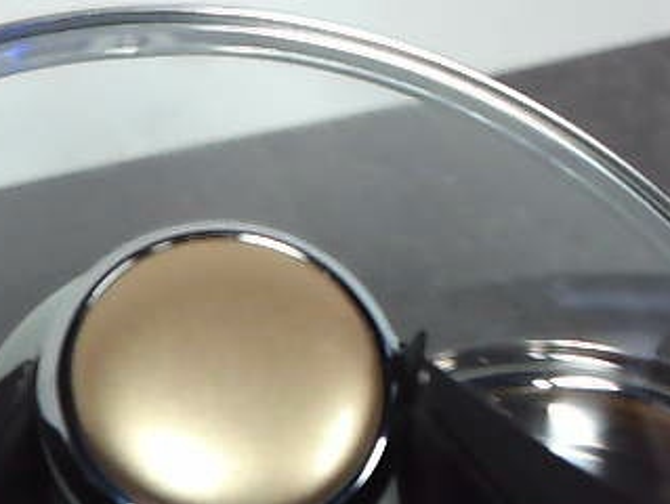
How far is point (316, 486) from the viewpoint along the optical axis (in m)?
0.096

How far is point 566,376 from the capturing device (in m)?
0.446

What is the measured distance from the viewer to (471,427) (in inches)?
4.29

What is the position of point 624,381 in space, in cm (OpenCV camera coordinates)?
(12.6, 5.6, 44.3)

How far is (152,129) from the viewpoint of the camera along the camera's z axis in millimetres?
849

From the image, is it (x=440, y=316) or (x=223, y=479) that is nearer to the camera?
(x=223, y=479)

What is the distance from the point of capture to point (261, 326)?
0.345 ft

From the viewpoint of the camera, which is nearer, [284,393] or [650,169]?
[284,393]

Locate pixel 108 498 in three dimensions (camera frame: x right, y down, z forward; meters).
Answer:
(-0.022, 0.024, 0.093)

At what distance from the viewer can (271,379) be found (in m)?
0.102

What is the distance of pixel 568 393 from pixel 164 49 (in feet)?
0.995

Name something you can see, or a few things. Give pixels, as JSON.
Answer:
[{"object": "domed glass lid", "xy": [164, 141]}]

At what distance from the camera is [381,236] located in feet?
2.466

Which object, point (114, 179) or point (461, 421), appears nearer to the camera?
point (461, 421)

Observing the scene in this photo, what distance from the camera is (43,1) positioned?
2.407ft

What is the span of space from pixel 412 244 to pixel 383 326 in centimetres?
63.2

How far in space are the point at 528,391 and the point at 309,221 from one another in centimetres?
35.6

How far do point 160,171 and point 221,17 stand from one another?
25.90 inches
